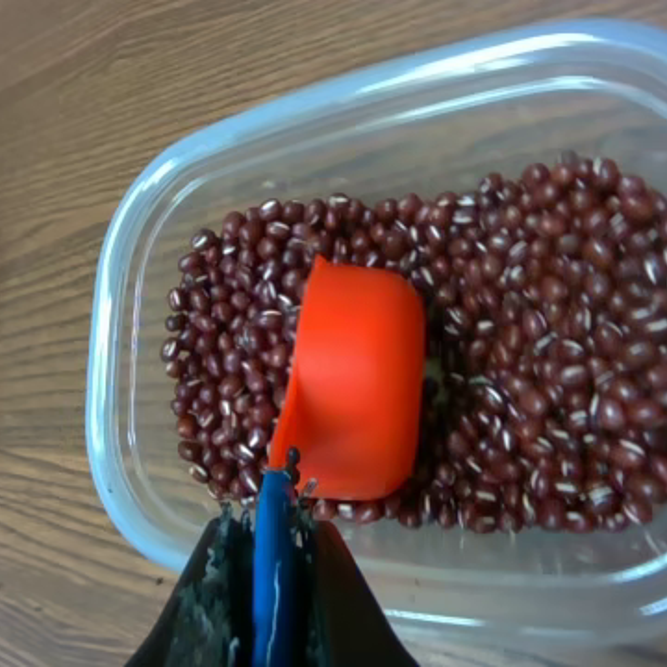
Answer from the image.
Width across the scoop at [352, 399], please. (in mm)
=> around 32 millimeters
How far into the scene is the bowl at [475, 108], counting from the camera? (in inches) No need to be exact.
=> around 5 inches
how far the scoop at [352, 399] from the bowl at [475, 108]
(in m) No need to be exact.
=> around 0.07 meters
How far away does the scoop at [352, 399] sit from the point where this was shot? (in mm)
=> around 136 millimeters
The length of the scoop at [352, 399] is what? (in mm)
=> around 58 millimeters
